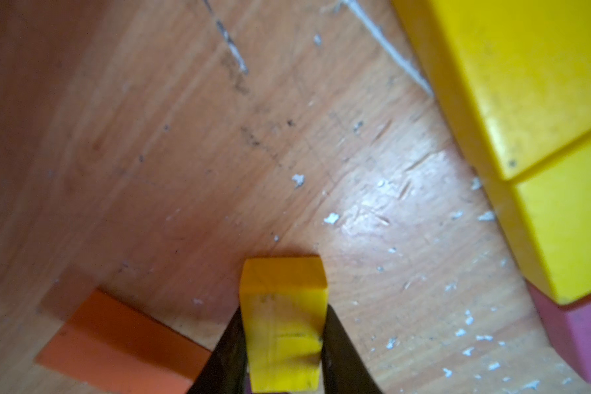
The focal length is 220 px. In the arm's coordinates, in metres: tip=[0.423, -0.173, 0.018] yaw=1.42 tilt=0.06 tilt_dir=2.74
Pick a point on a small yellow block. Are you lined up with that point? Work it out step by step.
Small yellow block: pixel (284, 294)
Going straight down, the gripper lands at: (284, 315)
Offset right in the image: about 0.000 m
Offset up in the image: about 0.027 m
Image right, in the arm's axes = (cos(yaw), sin(yaw)) = (cos(1.42), sin(1.42)) = (0.150, 0.989)
Image up, in the arm's axes = (-sin(yaw), cos(yaw)) = (-0.989, 0.150)
Move = offset right * image right + offset up * image up = 0.000 * (0.150, 0.989) + 0.027 * (-0.989, 0.150) = (-0.027, 0.004) m
Goal = tip + move = (0.423, -0.173) + (-0.027, 0.004) = (0.396, -0.169) m
Distance to move = sqrt((-0.027)^2 + 0.004^2) = 0.027 m
Lined up (within 0.02 m)? 0.027 >= 0.02, so no
